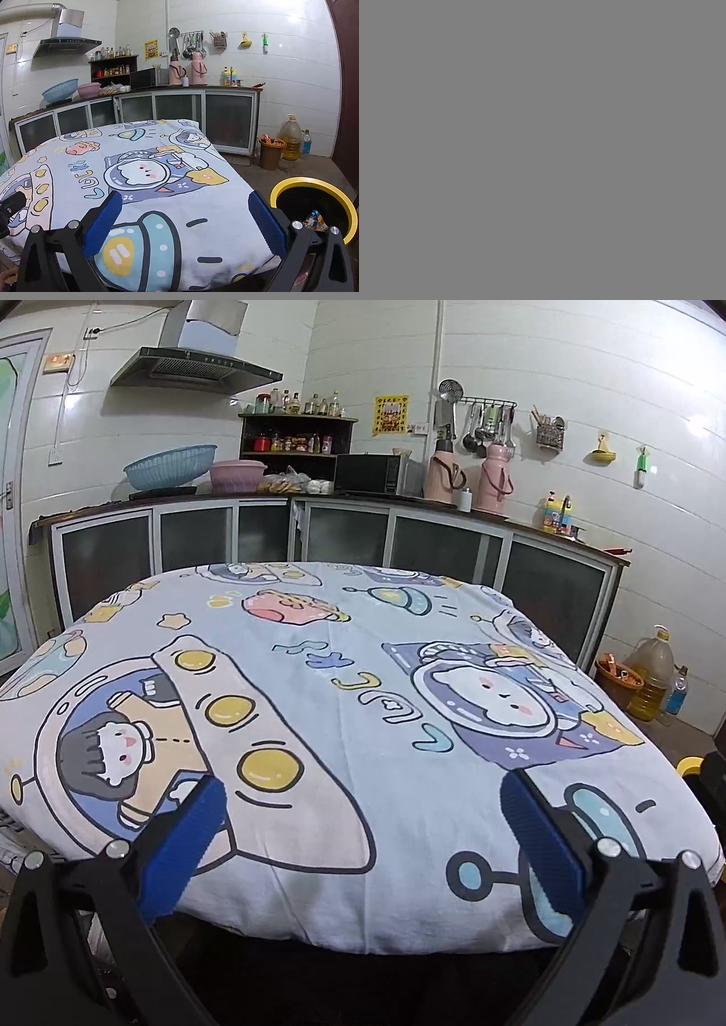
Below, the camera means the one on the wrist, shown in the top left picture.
1. Kindly provide the distance between the large oil jug at (291, 139) and point (130, 32). Give it in feet.
9.5 ft
2. I'd like to know which is nearer the camera: point (110, 113) or the large oil jug at (291, 139).
The large oil jug at (291, 139)
3. Estimate the true distance between point (280, 69) and the small bottle at (306, 142). Give it in feet.
2.9 ft
4. Depth order question: does point (130, 32) come after point (249, 112) going away from the camera? Return a boolean.
True
5. Camera-to-small bottle at (306, 142) range, in feet?
4.5 ft
6. Going by depth from the camera, is point (51, 129) the nearer one relative to point (144, 84)? Return a boolean.
True
7. Point (248, 167) — depth, in feet?
4.6 ft
